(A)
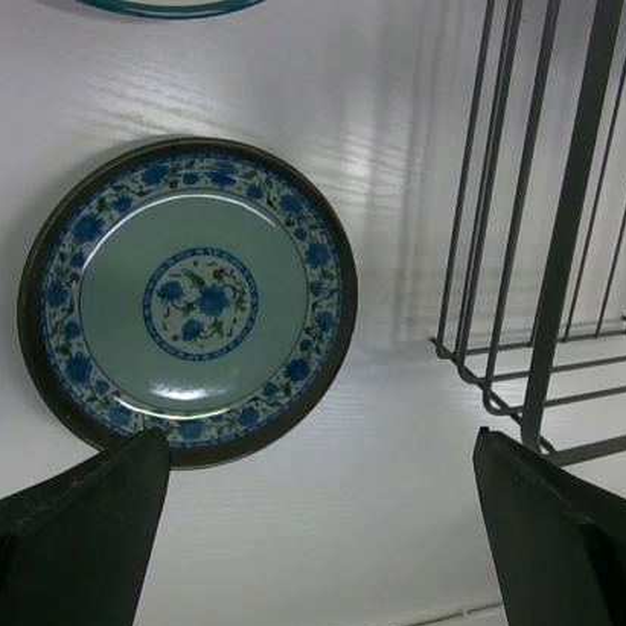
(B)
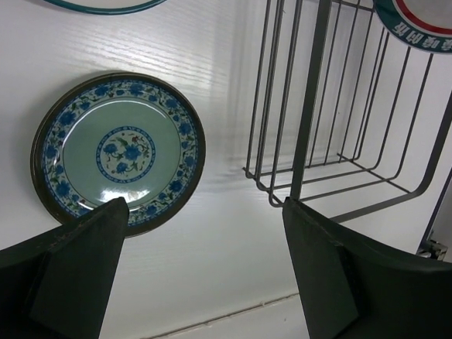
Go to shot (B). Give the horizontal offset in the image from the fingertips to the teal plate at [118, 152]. About 0.081 m to the left.
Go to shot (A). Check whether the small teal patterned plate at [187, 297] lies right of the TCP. No
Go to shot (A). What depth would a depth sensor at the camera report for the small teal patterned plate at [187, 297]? Depth: 0.271 m.
